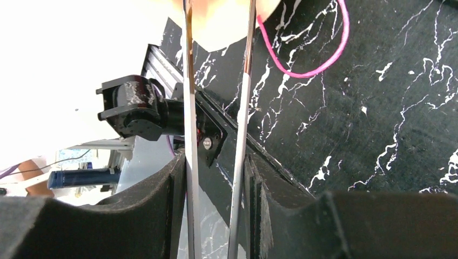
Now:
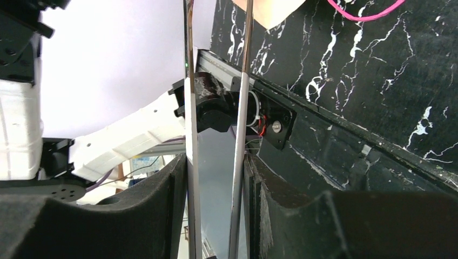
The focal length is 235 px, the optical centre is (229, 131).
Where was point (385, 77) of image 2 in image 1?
[301, 120]
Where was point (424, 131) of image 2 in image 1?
[322, 177]
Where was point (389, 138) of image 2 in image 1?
[296, 177]
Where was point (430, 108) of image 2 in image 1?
[330, 157]
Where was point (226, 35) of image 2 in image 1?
[177, 38]
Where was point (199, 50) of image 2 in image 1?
[150, 45]
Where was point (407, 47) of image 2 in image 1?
[321, 98]
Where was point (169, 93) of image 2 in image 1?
[97, 92]
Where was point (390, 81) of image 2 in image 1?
[305, 124]
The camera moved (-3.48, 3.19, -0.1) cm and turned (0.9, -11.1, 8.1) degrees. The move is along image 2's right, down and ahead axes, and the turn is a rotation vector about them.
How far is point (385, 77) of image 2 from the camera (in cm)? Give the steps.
Match in image 1: (301, 120)
Lens distortion: small
With the camera's turn undone = (301, 120) rotated by (-0.9, 11.1, -8.1) degrees = (352, 109)
Parallax in x = 352 - 385 = -33 px
Pixels from centre = 352 - 229 = 123 px
Depth = (focal length * move right - pixels from centre * move ahead) / parallax = (235 * (-3.48) - 123 * (-0.1)) / (-33) = (-817.8 - (-12.3)) / (-33) = -805.5 / (-33) = 24.4 cm
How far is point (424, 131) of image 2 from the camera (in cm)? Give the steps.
Match in image 1: (322, 177)
Lens distortion: small
With the camera's turn undone = (322, 177) rotated by (-0.9, 11.1, -8.1) degrees = (387, 167)
Parallax in x = 387 - 424 = -37 px
Pixels from centre = 387 - 229 = 158 px
Depth = (focal length * move right - pixels from centre * move ahead) / parallax = (235 * (-3.48) - 158 * (-0.1)) / (-37) = (-817.8 - (-15.8)) / (-37) = -802 / (-37) = 21.7 cm
